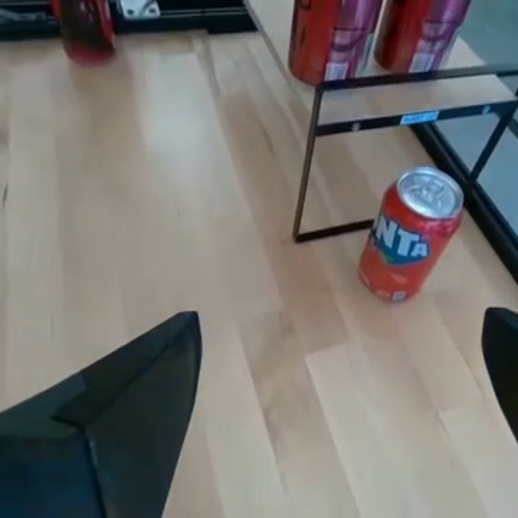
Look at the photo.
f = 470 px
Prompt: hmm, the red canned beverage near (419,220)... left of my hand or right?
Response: right

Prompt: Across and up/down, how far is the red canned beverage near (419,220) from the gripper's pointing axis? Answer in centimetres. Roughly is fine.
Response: right 8 cm, down 4 cm

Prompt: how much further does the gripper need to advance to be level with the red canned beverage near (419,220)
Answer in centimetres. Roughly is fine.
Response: 25 cm

